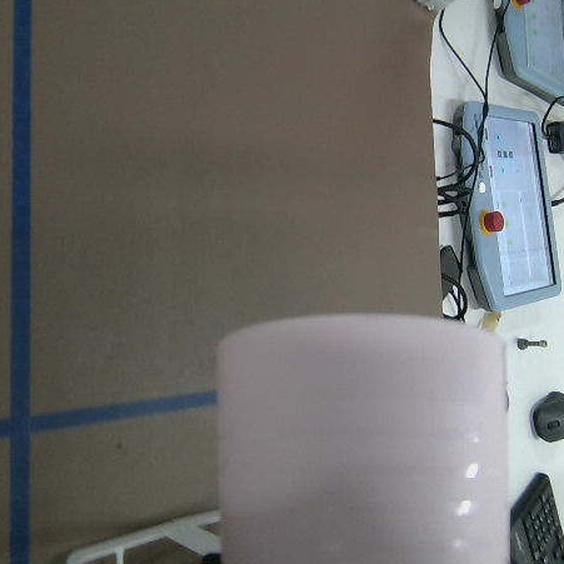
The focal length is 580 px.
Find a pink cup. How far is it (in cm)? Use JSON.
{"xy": [364, 444], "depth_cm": 10.9}
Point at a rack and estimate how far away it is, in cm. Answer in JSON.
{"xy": [143, 542], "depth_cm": 37.2}
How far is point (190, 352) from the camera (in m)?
0.399
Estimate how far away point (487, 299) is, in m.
0.823
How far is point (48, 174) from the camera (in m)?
0.327
